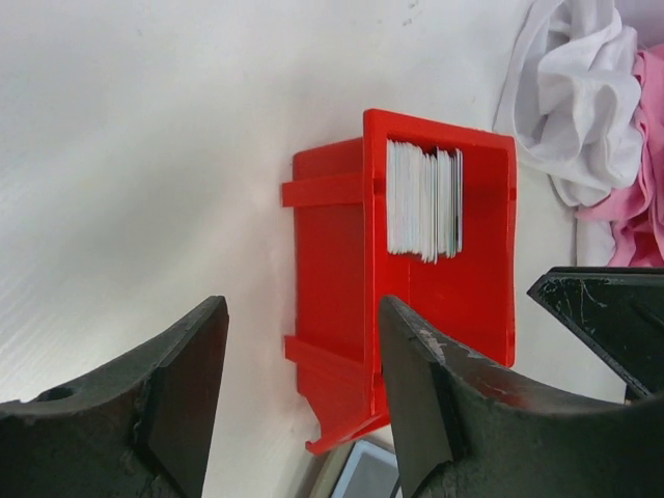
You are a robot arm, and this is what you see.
point (241, 229) vs point (203, 367) closest: point (203, 367)
relative depth point (411, 286) wrt point (199, 259): 98 mm
camera-to-point (417, 203) distance: 225 mm
point (112, 119) observed depth: 204 mm
distance camera to point (105, 197): 203 mm
